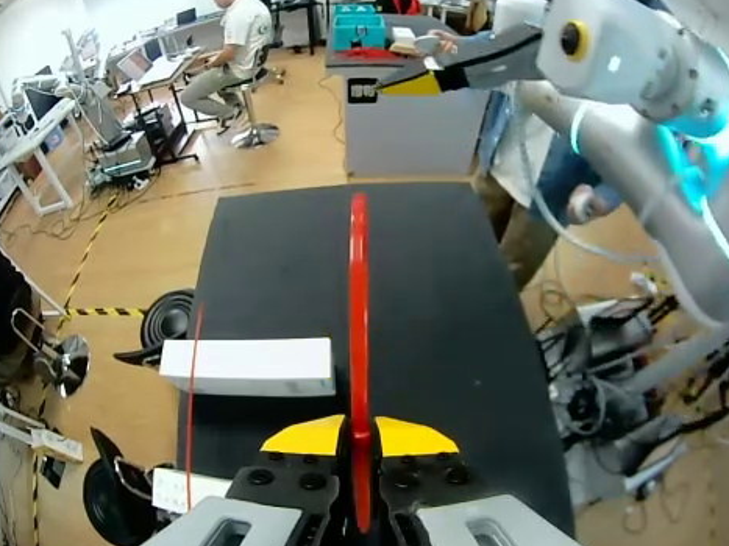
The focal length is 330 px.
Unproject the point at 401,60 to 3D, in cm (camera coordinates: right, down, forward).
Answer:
(19.5, -111.5, 146.4)

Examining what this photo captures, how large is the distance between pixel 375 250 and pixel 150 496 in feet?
2.984

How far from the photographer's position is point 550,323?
1417mm

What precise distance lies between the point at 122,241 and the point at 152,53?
3.716 metres

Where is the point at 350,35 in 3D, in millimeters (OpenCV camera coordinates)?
(-77, -1289, 1452)

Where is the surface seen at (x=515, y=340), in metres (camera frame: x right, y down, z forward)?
(0.299, 0.134, 0.597)

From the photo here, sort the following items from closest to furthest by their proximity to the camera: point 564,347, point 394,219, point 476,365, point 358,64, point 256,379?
point 256,379 → point 476,365 → point 394,219 → point 564,347 → point 358,64

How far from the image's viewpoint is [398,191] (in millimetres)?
839

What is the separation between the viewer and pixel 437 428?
19.93 inches

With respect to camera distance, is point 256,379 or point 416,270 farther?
point 416,270

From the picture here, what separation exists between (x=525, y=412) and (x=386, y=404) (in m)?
0.257

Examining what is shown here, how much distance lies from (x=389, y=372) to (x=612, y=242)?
2139mm

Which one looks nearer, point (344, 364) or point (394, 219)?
point (344, 364)

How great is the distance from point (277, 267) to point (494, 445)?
1.814ft

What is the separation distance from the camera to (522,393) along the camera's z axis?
1.752 ft

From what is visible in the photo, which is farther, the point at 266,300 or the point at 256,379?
the point at 266,300

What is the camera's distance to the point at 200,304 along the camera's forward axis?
2.072ft

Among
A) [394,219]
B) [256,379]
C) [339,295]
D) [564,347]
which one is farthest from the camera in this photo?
[564,347]

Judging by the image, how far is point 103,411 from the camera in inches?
45.33

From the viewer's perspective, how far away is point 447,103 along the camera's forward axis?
63.12 inches

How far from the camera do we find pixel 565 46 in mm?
130

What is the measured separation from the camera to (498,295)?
65.8cm

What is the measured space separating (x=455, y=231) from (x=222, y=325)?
555 mm
